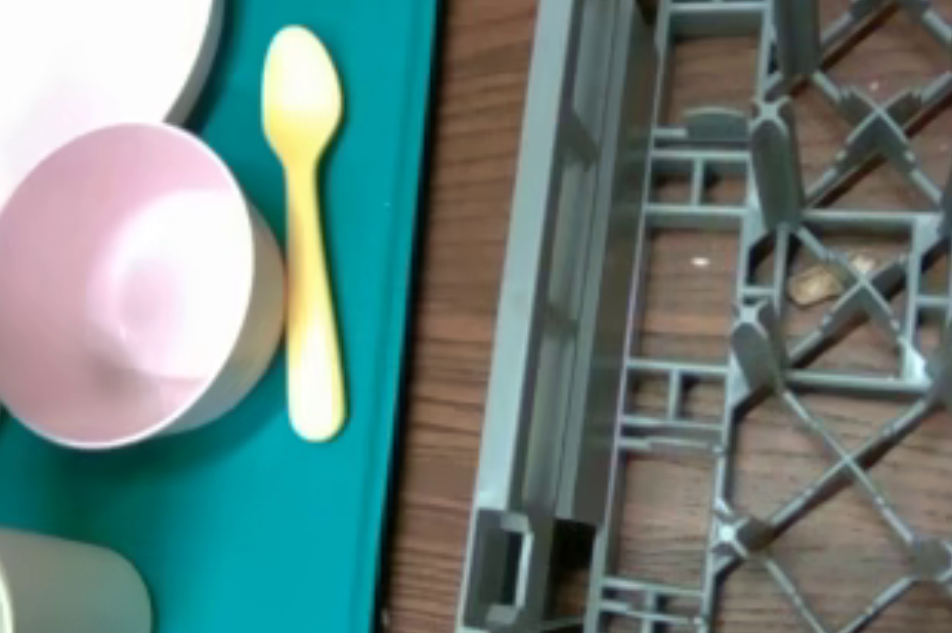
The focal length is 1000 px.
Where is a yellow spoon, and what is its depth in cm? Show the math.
Location: (302, 216)
Endpoints: (301, 26), (305, 440)
Apparent size = √((305 − 301)² + (440 − 26)²) = 414 px
Actual size ≈ 15.8 cm
Depth = focal length × actual size / apparent size = 1000 × 15.8 / 414 = 38.2 cm
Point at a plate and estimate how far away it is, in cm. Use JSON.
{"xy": [38, 32], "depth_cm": 43.5}
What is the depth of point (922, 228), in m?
0.30
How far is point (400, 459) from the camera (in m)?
0.36
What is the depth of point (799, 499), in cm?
31.0
